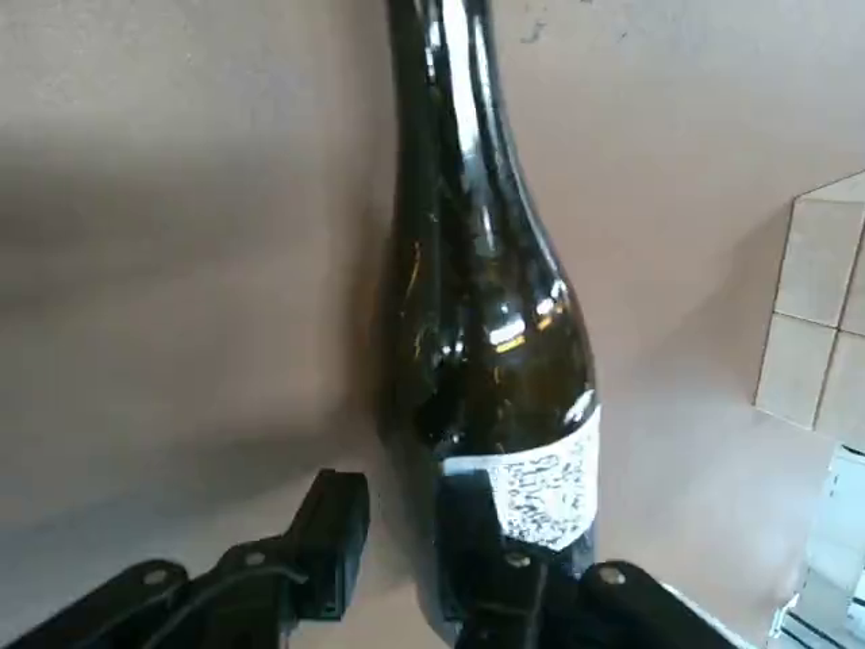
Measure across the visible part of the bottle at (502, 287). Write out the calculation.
True size: about 6.1 cm
Edge pixels: (384, 287), (571, 287)
Size in pixels = 571 - 384 = 187 px
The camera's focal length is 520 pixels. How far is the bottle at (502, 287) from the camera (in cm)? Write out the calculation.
Distance = focal length * true size / size in pixels = 520 * 6.1 / 187 = 17.0 cm
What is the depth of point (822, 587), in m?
2.317
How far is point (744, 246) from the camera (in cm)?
38.6
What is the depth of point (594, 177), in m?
0.269
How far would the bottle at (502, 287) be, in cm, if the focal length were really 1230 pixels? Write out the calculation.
Distance = focal length * true size / size in pixels = 1230 * 6.1 / 187 = 40.1 cm
